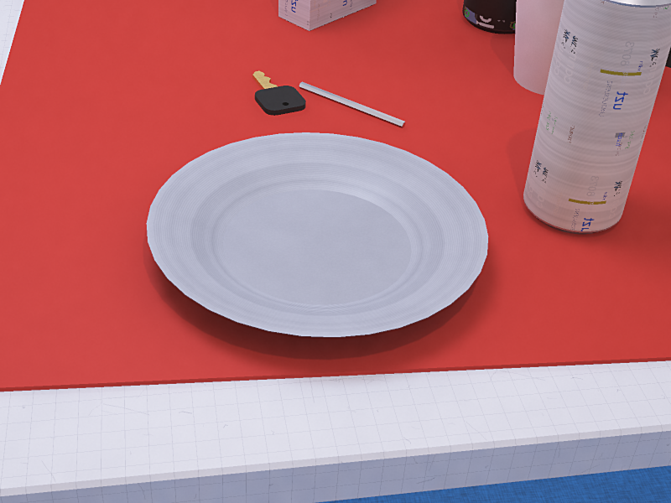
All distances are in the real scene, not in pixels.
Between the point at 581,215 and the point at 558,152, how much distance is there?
3.7 centimetres

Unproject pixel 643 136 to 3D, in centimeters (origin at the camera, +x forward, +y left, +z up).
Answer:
(50.0, -15.4, 5.7)

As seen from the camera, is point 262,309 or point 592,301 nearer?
point 262,309

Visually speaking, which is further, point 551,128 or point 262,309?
point 551,128

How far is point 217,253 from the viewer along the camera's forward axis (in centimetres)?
48.7

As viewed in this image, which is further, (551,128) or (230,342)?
(551,128)

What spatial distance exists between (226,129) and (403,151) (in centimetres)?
11.0

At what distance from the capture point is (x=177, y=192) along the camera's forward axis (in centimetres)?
50.8

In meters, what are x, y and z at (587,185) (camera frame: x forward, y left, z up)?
(0.503, -0.126, 0.033)

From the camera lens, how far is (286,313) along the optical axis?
446 millimetres

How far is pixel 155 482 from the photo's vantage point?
39.0 cm

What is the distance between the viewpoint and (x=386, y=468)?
0.41 meters

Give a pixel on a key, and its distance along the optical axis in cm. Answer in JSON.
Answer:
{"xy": [277, 96], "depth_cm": 61.6}

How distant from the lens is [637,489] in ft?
4.54

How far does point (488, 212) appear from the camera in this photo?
53.8cm

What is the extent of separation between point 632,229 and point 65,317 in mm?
294

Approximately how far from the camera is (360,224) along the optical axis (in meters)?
0.52

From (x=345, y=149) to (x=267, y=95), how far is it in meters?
0.09
